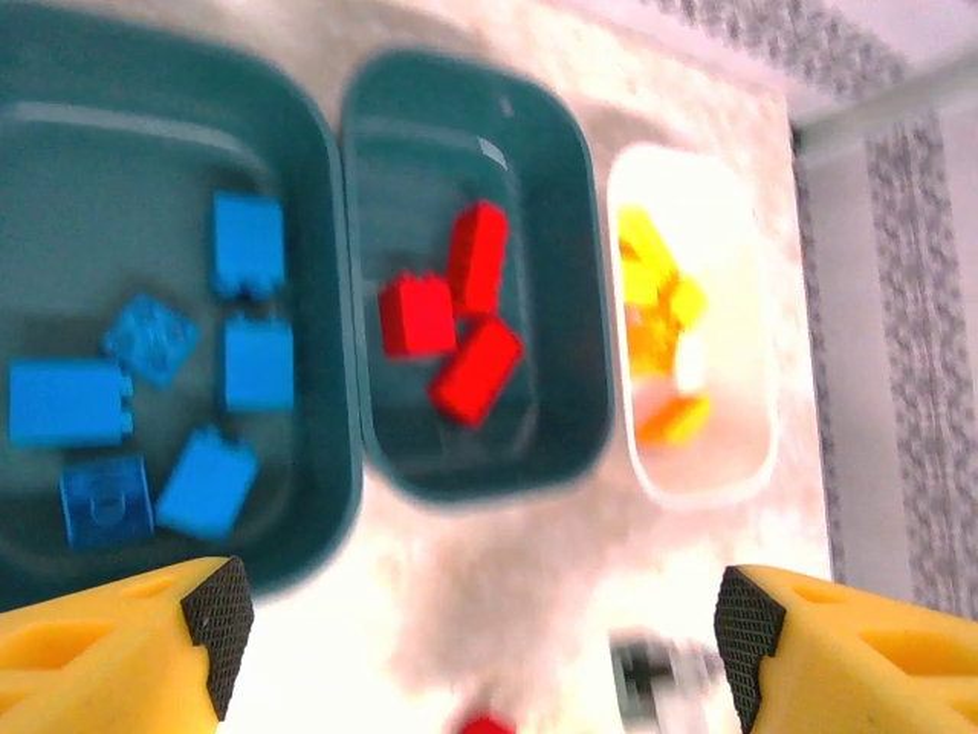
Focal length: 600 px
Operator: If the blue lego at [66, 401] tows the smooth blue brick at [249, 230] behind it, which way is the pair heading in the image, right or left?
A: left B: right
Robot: A
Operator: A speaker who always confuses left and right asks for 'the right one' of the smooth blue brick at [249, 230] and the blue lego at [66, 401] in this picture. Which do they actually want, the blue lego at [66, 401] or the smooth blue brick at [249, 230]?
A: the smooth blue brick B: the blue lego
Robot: B
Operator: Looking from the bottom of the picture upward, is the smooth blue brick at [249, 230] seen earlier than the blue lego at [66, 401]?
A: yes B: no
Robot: B
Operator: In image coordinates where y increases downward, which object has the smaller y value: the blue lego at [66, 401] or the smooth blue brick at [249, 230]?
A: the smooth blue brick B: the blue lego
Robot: A
